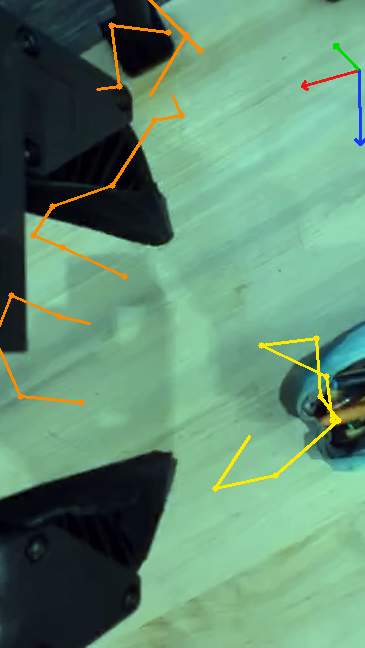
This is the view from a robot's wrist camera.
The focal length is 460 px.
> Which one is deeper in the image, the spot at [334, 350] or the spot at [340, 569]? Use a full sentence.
Between the spot at [340, 569] and the spot at [334, 350], the one lying at greater depth is the spot at [340, 569].
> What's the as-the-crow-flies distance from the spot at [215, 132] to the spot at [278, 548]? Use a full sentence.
Measured in 3D, the distance from the spot at [215, 132] to the spot at [278, 548] is 354 millimetres.
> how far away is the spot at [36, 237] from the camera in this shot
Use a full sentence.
The spot at [36, 237] has a depth from the camera of 394 millimetres.
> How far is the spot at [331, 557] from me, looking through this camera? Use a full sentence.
The range from the camera to the spot at [331, 557] is 375 millimetres.
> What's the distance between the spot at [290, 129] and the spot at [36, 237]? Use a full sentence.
A string stretched from the spot at [290, 129] to the spot at [36, 237] would measure 232 millimetres.
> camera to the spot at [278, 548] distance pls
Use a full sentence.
The spot at [278, 548] is at a depth of 377 millimetres.
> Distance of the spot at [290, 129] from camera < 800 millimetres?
Yes.
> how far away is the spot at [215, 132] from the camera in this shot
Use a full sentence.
The estimated depth of the spot at [215, 132] from the camera is 389 millimetres.
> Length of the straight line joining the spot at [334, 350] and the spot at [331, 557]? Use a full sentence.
The Euclidean distance from the spot at [334, 350] to the spot at [331, 557] measures 194 millimetres.
